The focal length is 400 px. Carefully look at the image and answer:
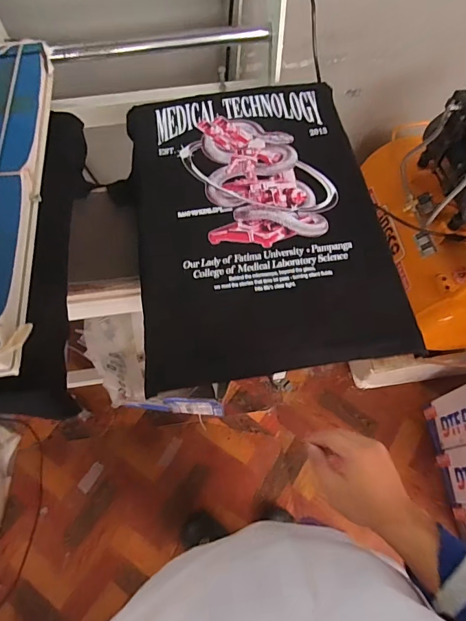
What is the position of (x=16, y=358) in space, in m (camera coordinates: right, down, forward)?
(-0.261, 0.057, 0.479)

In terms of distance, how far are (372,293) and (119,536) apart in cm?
120.8

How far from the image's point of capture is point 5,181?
0.562 m

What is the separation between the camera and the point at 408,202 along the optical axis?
113.5 centimetres

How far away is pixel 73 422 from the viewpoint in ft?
4.611

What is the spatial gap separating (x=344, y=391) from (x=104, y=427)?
875 millimetres

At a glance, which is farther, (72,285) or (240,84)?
(240,84)

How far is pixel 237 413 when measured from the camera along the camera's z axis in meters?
1.438

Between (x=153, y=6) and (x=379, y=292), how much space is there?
847 millimetres

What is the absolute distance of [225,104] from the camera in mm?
817

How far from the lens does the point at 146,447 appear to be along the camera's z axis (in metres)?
1.400

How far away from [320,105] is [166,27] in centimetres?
46.4

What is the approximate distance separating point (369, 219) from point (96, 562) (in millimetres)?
1330

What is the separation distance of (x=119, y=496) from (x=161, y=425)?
0.874 ft

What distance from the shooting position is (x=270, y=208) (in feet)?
2.244

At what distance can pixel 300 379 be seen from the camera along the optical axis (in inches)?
58.18

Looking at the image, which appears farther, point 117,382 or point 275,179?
point 117,382

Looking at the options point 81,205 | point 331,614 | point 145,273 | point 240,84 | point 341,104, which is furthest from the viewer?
point 341,104

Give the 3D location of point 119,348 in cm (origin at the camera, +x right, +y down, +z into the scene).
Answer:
(-34.8, 11.7, 121.6)

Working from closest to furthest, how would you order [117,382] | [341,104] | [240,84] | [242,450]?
1. [240,84]
2. [117,382]
3. [341,104]
4. [242,450]

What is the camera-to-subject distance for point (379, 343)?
59.2cm

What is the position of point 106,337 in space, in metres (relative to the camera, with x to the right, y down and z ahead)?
(-0.385, 0.082, 1.209)
